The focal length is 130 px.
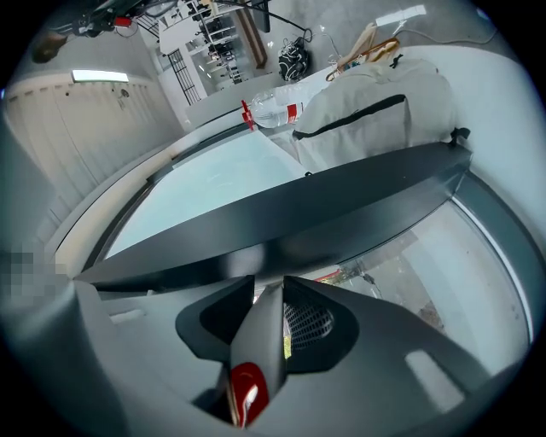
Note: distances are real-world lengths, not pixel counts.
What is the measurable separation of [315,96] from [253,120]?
0.716m

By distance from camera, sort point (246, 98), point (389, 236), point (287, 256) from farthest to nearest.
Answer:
1. point (246, 98)
2. point (389, 236)
3. point (287, 256)

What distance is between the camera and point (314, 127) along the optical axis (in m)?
0.213

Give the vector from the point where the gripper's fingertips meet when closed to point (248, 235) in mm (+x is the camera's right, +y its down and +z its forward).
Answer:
(-14, -34, 9)

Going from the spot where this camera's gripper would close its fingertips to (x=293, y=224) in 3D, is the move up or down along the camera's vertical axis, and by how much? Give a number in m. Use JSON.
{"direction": "up", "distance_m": 0.044}

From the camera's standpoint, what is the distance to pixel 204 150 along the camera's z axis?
144.2 centimetres

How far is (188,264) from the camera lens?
0.111 meters

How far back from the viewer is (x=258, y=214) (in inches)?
5.16

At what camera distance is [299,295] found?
7.7 cm

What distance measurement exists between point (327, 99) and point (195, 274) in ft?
1.120

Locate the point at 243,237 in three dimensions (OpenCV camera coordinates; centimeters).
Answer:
(-2.5, 2.2, 11.5)

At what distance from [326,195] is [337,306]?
10.0cm

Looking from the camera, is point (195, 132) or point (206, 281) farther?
point (195, 132)

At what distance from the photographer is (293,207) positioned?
0.124m

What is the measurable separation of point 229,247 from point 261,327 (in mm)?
70

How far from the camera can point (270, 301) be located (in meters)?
0.091

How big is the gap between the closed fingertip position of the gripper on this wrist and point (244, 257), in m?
0.024

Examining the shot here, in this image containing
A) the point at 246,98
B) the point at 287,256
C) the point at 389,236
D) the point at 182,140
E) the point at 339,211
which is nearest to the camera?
the point at 339,211

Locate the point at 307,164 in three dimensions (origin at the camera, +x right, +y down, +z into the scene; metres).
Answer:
(0.091, -0.125, 0.307)

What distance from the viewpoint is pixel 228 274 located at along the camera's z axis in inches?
5.26

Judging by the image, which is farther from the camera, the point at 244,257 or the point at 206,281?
the point at 206,281

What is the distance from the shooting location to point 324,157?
0.231m

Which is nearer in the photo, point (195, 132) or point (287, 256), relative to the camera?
point (287, 256)

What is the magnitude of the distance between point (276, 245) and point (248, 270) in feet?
0.162

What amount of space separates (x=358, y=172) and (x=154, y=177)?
97.11 inches

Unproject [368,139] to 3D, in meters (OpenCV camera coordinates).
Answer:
(0.167, -0.128, 0.171)

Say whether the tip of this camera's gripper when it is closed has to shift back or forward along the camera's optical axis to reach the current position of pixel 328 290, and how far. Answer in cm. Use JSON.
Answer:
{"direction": "back", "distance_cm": 3.9}
